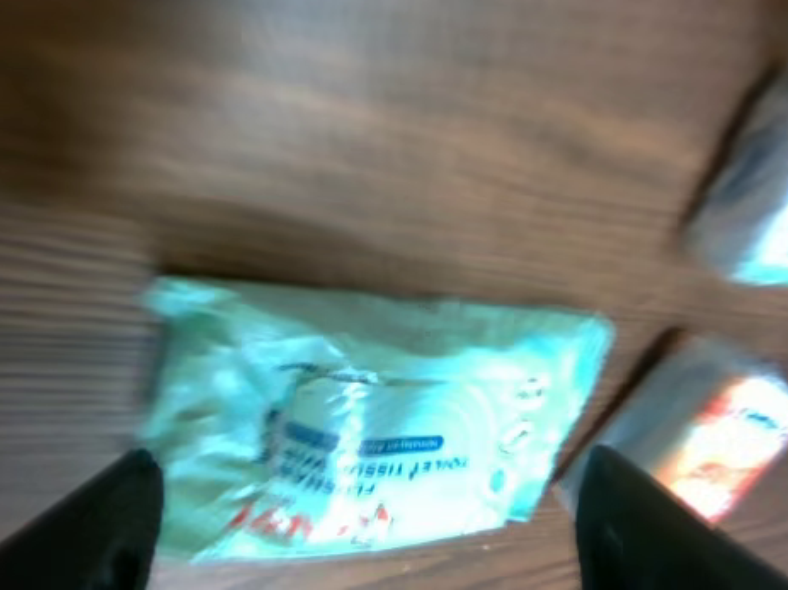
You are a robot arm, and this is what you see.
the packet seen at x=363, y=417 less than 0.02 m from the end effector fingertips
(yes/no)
no

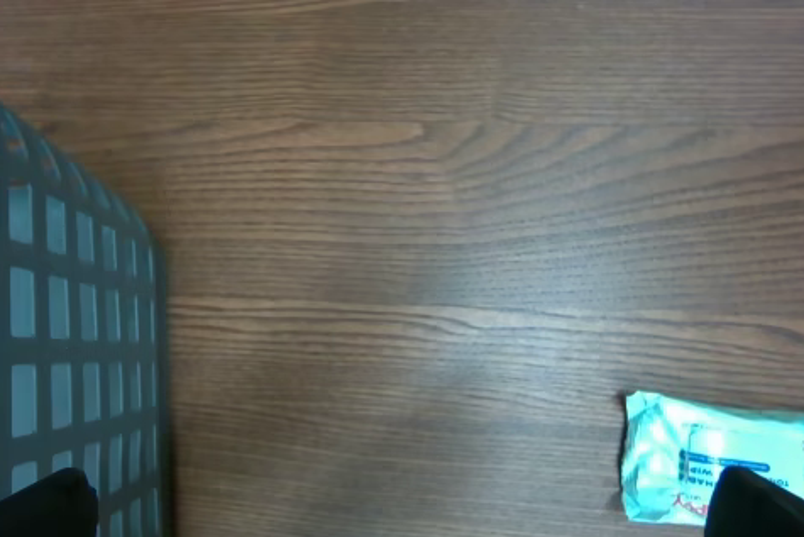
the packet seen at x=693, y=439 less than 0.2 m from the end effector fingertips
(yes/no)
no

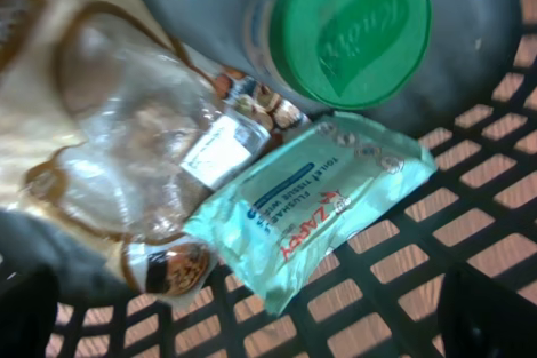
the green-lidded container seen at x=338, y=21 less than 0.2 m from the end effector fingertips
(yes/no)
yes

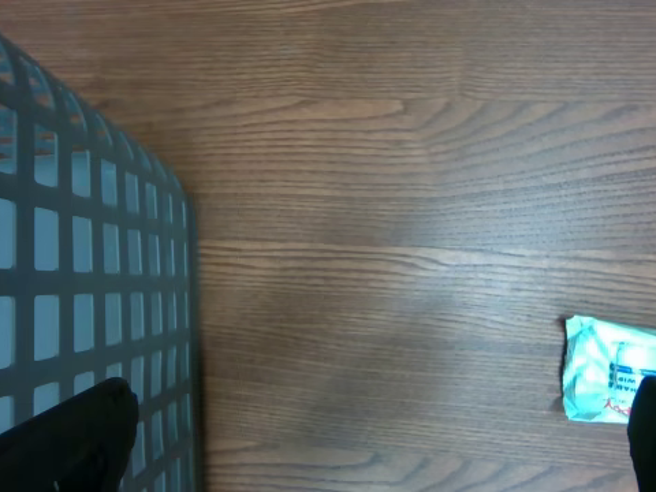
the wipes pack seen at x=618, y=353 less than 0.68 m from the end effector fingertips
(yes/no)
yes

